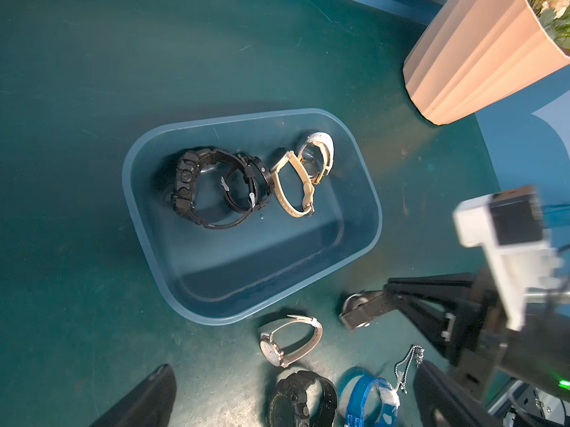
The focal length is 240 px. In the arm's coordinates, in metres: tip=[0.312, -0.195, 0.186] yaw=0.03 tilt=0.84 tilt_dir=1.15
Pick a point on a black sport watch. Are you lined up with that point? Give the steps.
Black sport watch: pixel (303, 401)
Going straight down, the gripper lands at: (235, 327)
Error right in the image ≈ 0.071 m
Error up in the image ≈ -0.066 m
Image right, in the arm's axes = (cos(yaw), sin(yaw)) = (cos(0.03), sin(0.03)) = (1.000, 0.030)
Image up, in the arm's axes = (-sin(yaw), cos(yaw)) = (-0.030, 1.000)
Move = error right × image right + error up × image up = 0.071 × (1.000, 0.030) + (-0.066) × (-0.030, 1.000) = (0.073, -0.064) m
Goal = tip + move = (0.312, -0.195) + (0.073, -0.064) = (0.385, -0.259) m
Distance to move = √(0.073² + (-0.064)²) = 0.097 m
Lined up (within 0.02 m)? 0.097 ≥ 0.02, so no
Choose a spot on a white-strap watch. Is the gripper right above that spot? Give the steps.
White-strap watch: pixel (289, 342)
Going straight down, the gripper lands at: (235, 327)
Error right in the image ≈ 0.075 m
Error up in the image ≈ -0.024 m
Image right, in the arm's axes = (cos(yaw), sin(yaw)) = (cos(0.03), sin(0.03)) = (1.000, 0.030)
Image up, in the arm's axes = (-sin(yaw), cos(yaw)) = (-0.030, 1.000)
Move = error right × image right + error up × image up = 0.075 × (1.000, 0.030) + (-0.024) × (-0.030, 1.000) = (0.076, -0.022) m
Goal = tip + move = (0.312, -0.195) + (0.076, -0.022) = (0.388, -0.217) m
Distance to move = √(0.076² + (-0.022)²) = 0.079 m
Lined up (within 0.02 m)? 0.079 ≥ 0.02, so no
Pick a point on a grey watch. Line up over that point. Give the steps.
Grey watch: pixel (355, 314)
Going straight down, the gripper lands at: (235, 327)
Error right in the image ≈ 0.149 m
Error up in the image ≈ 0.002 m
Image right, in the arm's axes = (cos(yaw), sin(yaw)) = (cos(0.03), sin(0.03)) = (1.000, 0.030)
Image up, in the arm's axes = (-sin(yaw), cos(yaw)) = (-0.030, 1.000)
Move = error right × image right + error up × image up = 0.149 × (1.000, 0.030) + 0.002 × (-0.030, 1.000) = (0.149, 0.006) m
Goal = tip + move = (0.312, -0.195) + (0.149, 0.006) = (0.461, -0.189) m
Distance to move = √(0.149² + 0.006²) = 0.149 m
Lined up to begin with (within 0.02 m)? 0.149 ≥ 0.02, so no
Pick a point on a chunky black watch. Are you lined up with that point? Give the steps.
Chunky black watch: pixel (186, 185)
Going straight down, the gripper lands at: (235, 327)
Error right in the image ≈ -0.047 m
Error up in the image ≈ 0.109 m
Image right, in the arm's axes = (cos(yaw), sin(yaw)) = (cos(0.03), sin(0.03)) = (1.000, 0.030)
Image up, in the arm's axes = (-sin(yaw), cos(yaw)) = (-0.030, 1.000)
Move = error right × image right + error up × image up = -0.047 × (1.000, 0.030) + 0.109 × (-0.030, 1.000) = (-0.050, 0.108) m
Goal = tip + move = (0.312, -0.195) + (-0.050, 0.108) = (0.262, -0.087) m
Distance to move = √((-0.050)² + 0.108²) = 0.119 m
Lined up (within 0.02 m)? 0.119 ≥ 0.02, so no
